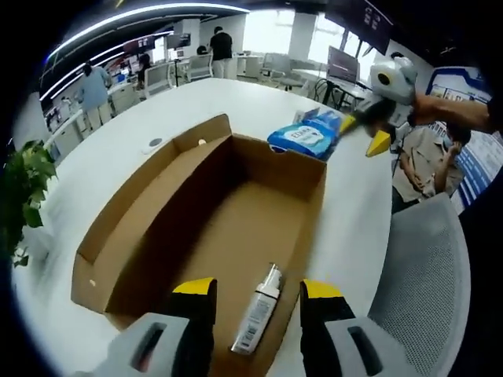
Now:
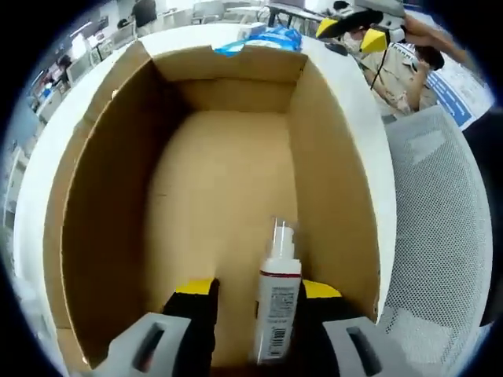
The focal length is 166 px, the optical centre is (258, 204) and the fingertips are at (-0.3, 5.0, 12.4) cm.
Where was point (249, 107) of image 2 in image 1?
[285, 190]
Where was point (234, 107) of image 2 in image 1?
[276, 186]
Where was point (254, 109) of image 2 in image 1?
[289, 192]
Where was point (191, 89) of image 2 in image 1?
[251, 163]
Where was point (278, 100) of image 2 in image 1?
[304, 190]
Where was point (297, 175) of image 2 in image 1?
[297, 243]
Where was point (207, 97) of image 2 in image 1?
[259, 173]
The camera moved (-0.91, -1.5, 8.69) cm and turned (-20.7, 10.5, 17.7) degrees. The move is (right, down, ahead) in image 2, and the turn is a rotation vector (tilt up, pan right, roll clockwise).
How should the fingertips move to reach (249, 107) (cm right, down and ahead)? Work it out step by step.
In image 1: (285, 190)
Lens distortion: too large to triangulate
Depth by eye ≈ 17.0 cm
Right of the camera ≈ -1.1 cm
Down from the camera ≈ -11.3 cm
From the fingertips = (right, down, depth) - fingertips = (-1.1, -11.3, 17.0) - (-0.3, 5.0, 12.4) = (-0.8, -16.3, 4.6) cm
Would closing now pinch that exact spot? no
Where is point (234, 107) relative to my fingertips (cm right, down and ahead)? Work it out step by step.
In image 1: (276, 186)
Lens distortion: too large to triangulate
Depth by eye ≈ 16.8 cm
Right of the camera ≈ -2.8 cm
Down from the camera ≈ -11.4 cm
From the fingertips = (right, down, depth) - fingertips = (-2.8, -11.4, 16.8) - (-0.3, 5.0, 12.4) = (-2.5, -16.4, 4.4) cm
Would closing now pinch that exact spot? no
